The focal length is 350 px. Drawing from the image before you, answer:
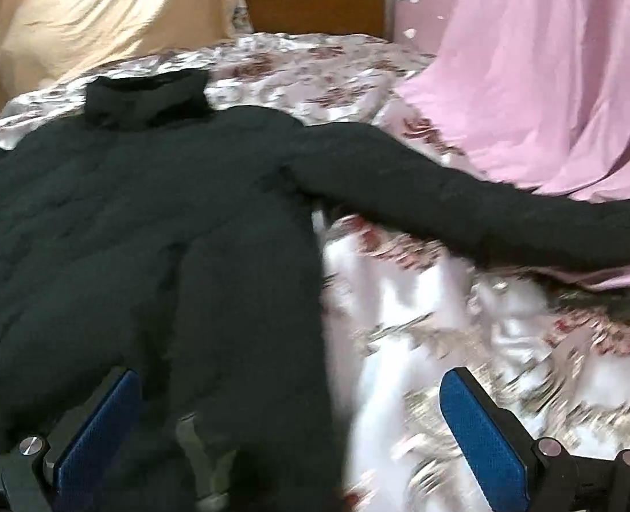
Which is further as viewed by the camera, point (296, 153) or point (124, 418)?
point (296, 153)

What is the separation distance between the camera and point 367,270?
0.269m

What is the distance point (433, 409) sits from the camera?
16.9cm

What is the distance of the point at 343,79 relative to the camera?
77.1cm

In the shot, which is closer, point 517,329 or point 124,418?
point 124,418

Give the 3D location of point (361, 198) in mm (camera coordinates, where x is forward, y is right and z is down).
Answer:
(329, 44, -54)

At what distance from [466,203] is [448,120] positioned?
316mm

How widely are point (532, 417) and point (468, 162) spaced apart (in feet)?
1.202

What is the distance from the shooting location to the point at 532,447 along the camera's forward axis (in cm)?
6.3

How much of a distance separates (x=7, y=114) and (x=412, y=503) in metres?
0.928

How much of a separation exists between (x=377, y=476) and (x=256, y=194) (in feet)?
0.915

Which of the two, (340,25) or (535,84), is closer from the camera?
(535,84)

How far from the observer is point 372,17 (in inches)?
55.49

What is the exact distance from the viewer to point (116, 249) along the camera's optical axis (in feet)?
0.866

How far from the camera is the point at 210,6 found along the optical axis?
1.146 metres

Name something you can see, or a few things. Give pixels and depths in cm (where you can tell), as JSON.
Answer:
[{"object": "pink cloth", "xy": [572, 53]}, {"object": "sleeve", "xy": [487, 208], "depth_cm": 30.6}]

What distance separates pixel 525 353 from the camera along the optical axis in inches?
8.67

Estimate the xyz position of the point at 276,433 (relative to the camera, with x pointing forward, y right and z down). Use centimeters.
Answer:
(16.2, -1.8, 9.0)
